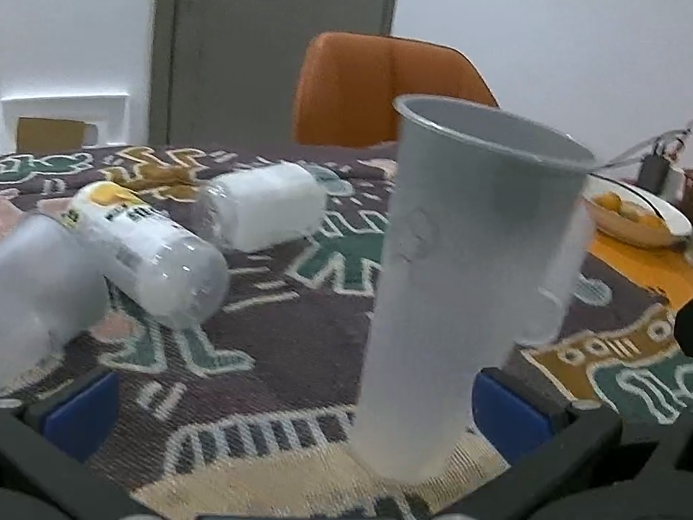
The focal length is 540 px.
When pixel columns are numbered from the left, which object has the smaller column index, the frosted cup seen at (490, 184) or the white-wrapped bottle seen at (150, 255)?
the white-wrapped bottle
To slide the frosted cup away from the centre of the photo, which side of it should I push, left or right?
left
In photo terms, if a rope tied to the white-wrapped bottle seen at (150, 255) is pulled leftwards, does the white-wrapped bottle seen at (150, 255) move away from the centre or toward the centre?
away from the centre
